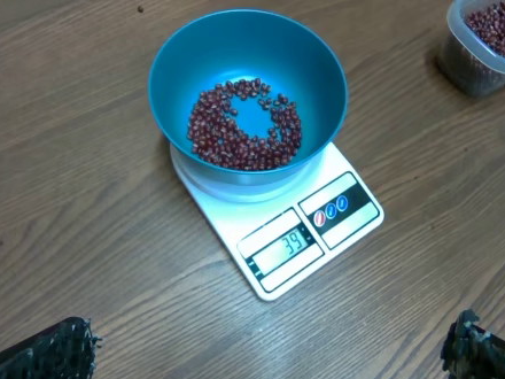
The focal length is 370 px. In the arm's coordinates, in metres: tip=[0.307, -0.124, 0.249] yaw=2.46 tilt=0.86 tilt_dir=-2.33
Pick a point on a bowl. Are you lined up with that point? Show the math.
Bowl: at (241, 44)
Spot straight below the gripper: (247, 356)
Offset right in the image ≈ -0.018 m
Offset up in the image ≈ 0.279 m
Image right, in the arm's axes = (cos(yaw), sin(yaw)) = (cos(2.46), sin(2.46)) = (-0.777, 0.630)
Image up, in the arm's axes = (-sin(yaw), cos(yaw)) = (-0.630, -0.777)
Move = offset right × image right + offset up × image up = -0.018 × (-0.777, 0.630) + 0.279 × (-0.630, -0.777) = (-0.162, -0.228) m
Target = tip + move = (0.307, -0.124) + (-0.162, -0.228) = (0.145, -0.352) m
Length of the move = √((-0.162)² + (-0.228)²) = 0.280 m
Lined up (within 0.02 m)? 0.280 ≥ 0.02, so no
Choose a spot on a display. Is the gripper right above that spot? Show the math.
Display: at (289, 245)
Spot straight below the gripper: (247, 356)
Offset right in the image ≈ 0.036 m
Offset up in the image ≈ 0.098 m
Image right, in the arm's axes = (cos(yaw), sin(yaw)) = (cos(2.46), sin(2.46)) = (-0.777, 0.630)
Image up, in the arm's axes = (-sin(yaw), cos(yaw)) = (-0.630, -0.777)
Move = offset right × image right + offset up × image up = 0.036 × (-0.777, 0.630) + 0.098 × (-0.630, -0.777) = (-0.090, -0.053) m
Target = tip + move = (0.307, -0.124) + (-0.090, -0.053) = (0.217, -0.177) m
Length of the move = √((-0.090)² + (-0.053)²) = 0.104 m
Lined up (within 0.02 m)? 0.104 ≥ 0.02, so no
